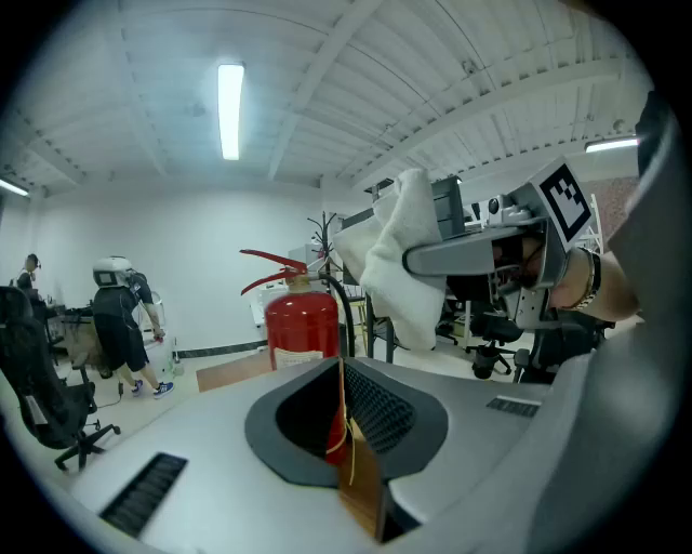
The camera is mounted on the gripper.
Figure out whether the spot at pixel 393,252 or the spot at pixel 450,148 is nearer the camera. Answer in a sentence.
It's the spot at pixel 393,252.

Range to the spot at pixel 430,364? Answer in a sentence.
The spot at pixel 430,364 sits about 1.59 meters away.

Determine whether the spot at pixel 377,181 is positioned at a distance of less than 4 meters from the camera.
yep

Assess if the spot at pixel 351,127 is at a larger distance from the camera than the spot at pixel 378,371.
yep

Give me the depth of the spot at pixel 254,145. Tell me briefly.
Somewhere near 1.74 meters.

What distance is there between the spot at pixel 377,181 and the spot at pixel 393,252? Tell me briefly.
About 3.17 meters.

